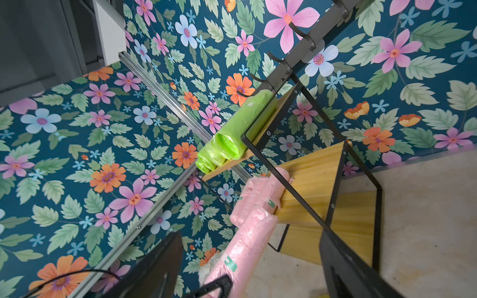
### In the image from the wrist camera, what shift lines the gripper up on the pink roll @ (242, 253)?
a. 0.007 m to the left / 0.144 m down
b. 0.007 m to the left / 0.144 m up
a

### Tell me the distance from the viewpoint to the pink roll @ (242, 253).
a. 0.586 m
b. 0.370 m
c. 0.148 m
d. 0.234 m
d

